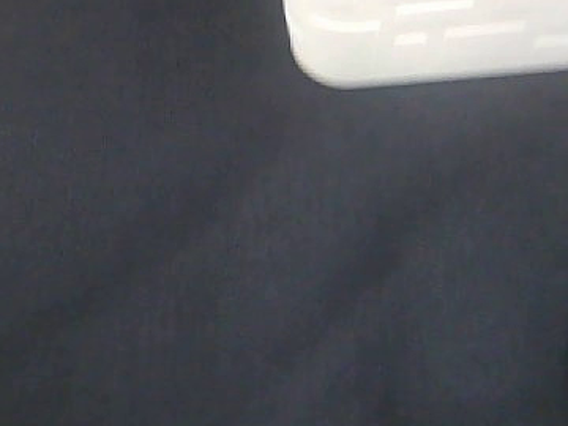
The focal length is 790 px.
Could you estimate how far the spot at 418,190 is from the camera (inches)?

about 15.3 in

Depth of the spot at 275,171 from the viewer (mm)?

about 392 mm

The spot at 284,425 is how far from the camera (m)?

about 0.351 m

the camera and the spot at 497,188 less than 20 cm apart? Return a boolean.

false

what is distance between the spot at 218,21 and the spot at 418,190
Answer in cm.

about 14.3 cm

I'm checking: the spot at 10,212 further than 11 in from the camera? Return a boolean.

true

